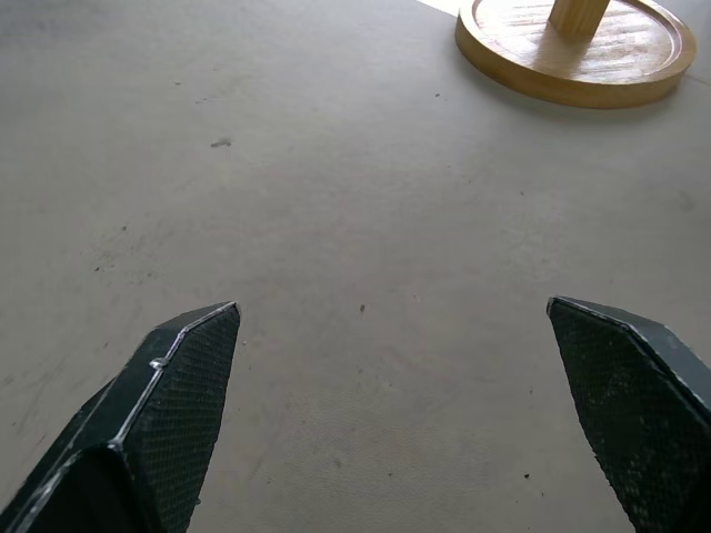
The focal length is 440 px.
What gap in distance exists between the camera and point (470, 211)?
17.3 cm

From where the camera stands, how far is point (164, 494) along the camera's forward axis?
0.064 m

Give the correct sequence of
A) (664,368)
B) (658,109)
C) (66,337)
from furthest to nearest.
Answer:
1. (658,109)
2. (66,337)
3. (664,368)

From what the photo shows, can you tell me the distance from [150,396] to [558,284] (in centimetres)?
13.6

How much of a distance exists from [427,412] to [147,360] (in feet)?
0.273

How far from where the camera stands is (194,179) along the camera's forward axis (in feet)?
0.591

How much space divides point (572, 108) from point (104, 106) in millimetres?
229

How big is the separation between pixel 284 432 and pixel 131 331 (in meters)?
0.061

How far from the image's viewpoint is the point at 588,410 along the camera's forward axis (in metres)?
0.083

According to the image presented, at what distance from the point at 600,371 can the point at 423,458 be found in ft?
0.186

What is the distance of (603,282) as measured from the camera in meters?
0.152

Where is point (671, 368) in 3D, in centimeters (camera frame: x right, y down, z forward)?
(4.8, 1.5, 6.4)

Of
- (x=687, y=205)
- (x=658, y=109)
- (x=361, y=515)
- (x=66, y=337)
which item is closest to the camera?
(x=361, y=515)

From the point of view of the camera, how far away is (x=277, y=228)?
0.544 ft

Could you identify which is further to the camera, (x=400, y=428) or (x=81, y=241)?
(x=81, y=241)

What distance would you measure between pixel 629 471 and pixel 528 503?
0.155 feet

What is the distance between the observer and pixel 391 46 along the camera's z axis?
0.248 meters

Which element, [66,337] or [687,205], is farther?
[687,205]

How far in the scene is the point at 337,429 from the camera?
12.2cm

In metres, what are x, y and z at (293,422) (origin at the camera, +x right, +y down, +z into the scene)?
(-0.016, 0.044, 0.123)

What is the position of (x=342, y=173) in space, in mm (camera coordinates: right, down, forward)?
(-3, -39, 184)

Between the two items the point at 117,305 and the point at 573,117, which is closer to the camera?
the point at 117,305

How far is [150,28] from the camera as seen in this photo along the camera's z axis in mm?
249
